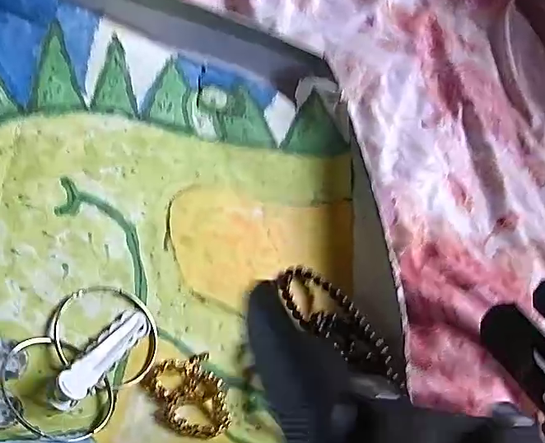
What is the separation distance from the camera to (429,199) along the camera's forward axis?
39.7 centimetres

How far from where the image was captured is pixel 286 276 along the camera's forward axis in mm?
264

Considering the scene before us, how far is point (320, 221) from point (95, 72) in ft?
0.499

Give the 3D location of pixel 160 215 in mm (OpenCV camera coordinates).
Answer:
(-54, -3, 241)

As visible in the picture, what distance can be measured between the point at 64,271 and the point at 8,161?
0.058 metres

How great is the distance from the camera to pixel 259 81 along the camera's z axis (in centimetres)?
32.1

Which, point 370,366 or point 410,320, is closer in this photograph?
point 370,366

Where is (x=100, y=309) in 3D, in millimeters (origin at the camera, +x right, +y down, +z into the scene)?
(-70, 38, 202)

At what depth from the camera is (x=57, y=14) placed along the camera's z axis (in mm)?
248

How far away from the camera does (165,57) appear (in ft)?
0.945

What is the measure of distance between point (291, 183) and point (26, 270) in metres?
0.160

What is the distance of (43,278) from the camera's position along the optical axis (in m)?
0.193

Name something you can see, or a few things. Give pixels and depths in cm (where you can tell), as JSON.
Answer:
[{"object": "dark bead string", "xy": [338, 320]}, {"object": "white hair clip", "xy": [104, 357], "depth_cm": 19.0}]

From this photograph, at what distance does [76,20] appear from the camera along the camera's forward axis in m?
0.254

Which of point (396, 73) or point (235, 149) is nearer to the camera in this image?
point (235, 149)

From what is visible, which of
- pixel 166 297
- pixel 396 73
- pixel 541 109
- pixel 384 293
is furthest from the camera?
pixel 541 109

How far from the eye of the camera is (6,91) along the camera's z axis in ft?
0.720

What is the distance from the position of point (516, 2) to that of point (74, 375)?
1.359 metres
